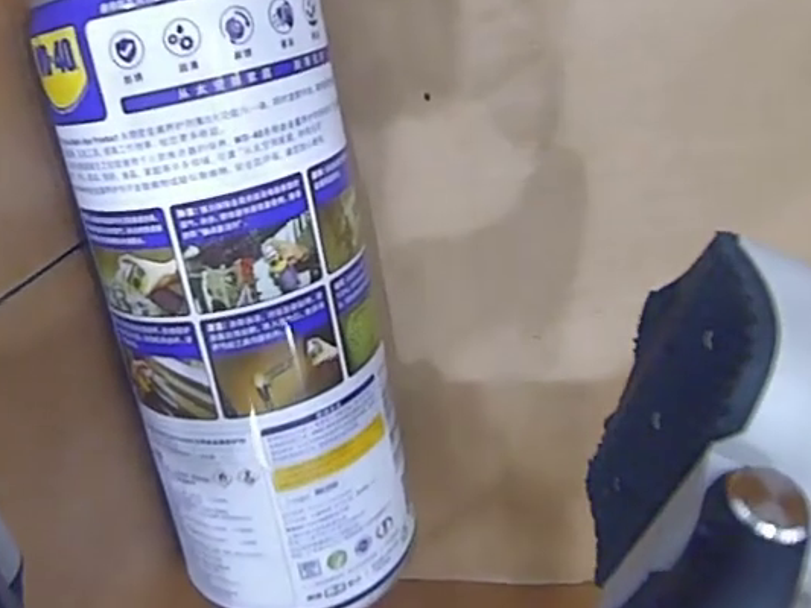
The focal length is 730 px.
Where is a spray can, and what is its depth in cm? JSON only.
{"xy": [218, 213], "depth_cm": 14.4}
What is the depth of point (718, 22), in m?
0.167
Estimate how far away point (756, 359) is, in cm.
7.9
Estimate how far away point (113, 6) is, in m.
0.134
